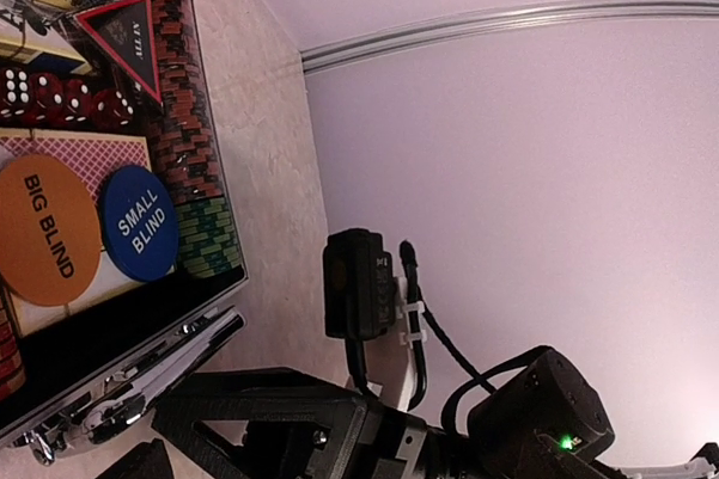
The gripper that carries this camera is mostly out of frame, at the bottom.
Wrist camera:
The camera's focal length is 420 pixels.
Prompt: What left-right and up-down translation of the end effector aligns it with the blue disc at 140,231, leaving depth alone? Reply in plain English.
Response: For a straight-on approach to the blue disc at 140,231, shift the end effector 80 millimeters to the left and 28 millimeters up.

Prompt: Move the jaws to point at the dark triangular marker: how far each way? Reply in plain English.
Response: For a straight-on approach to the dark triangular marker, shift the end effector 92 millimeters to the left and 112 millimeters up.

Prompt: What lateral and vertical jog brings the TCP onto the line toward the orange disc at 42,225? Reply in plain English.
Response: Depth aside, aligning with the orange disc at 42,225 needs a move of 92 millimeters to the left and 49 millimeters up.

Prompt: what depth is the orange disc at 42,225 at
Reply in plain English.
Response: The orange disc at 42,225 is at a depth of 108 millimeters.

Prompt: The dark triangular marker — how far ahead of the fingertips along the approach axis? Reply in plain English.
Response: Along the tool axis, the dark triangular marker sits beyond the tool tip by 109 millimeters.

